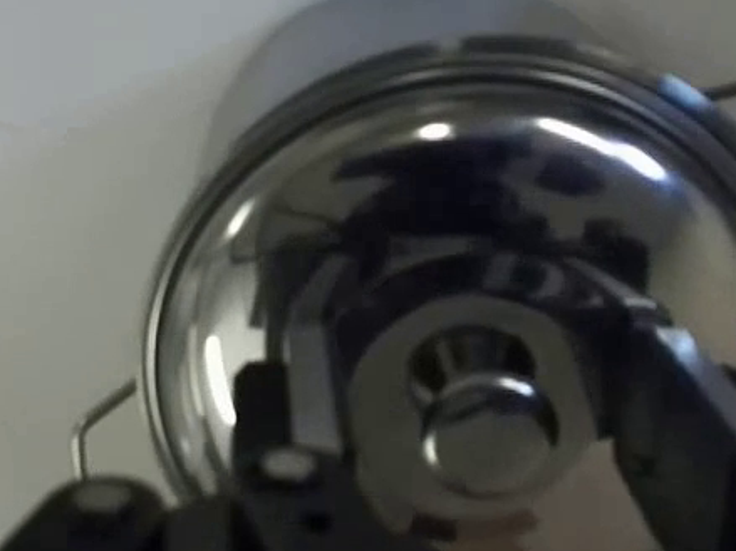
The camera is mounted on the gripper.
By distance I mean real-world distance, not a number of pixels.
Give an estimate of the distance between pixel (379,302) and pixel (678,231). Roughly 4.5 centimetres.
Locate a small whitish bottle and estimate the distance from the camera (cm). I can't see the small whitish bottle here.
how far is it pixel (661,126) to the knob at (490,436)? Straight line: 5.1 centimetres.
